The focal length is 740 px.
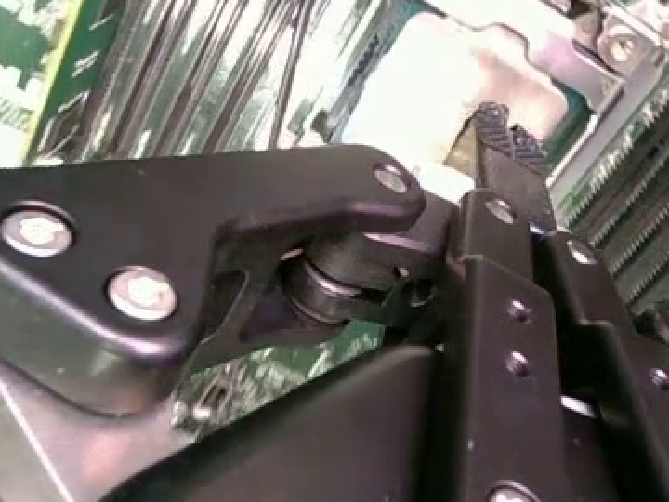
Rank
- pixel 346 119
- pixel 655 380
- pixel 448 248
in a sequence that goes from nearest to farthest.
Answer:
pixel 655 380, pixel 448 248, pixel 346 119

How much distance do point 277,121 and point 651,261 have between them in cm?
10.6

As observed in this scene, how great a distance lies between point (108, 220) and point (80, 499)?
0.03 m

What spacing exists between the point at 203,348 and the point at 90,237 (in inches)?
1.01

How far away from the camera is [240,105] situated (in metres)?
0.18

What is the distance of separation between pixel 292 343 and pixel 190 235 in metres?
0.03

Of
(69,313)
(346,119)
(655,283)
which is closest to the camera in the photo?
(69,313)

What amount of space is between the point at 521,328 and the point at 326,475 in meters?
0.03

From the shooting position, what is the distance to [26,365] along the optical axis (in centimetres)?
7.3

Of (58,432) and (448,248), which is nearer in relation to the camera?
(58,432)

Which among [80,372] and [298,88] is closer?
[80,372]

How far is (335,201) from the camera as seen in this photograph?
0.10 m

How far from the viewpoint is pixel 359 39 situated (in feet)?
0.55

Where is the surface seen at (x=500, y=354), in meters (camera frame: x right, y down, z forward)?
(0.019, 0.012, 0.082)

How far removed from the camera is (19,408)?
7.2 cm

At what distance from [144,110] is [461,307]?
0.12 m

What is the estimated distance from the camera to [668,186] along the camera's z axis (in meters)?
0.18

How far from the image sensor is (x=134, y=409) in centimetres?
7.4

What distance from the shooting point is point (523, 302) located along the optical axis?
0.310 feet

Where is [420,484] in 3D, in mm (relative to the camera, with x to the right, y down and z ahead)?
(8, 22, 71)

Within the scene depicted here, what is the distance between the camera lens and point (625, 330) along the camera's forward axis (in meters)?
0.10

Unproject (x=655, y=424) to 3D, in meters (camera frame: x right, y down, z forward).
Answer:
(0.036, 0.020, 0.080)
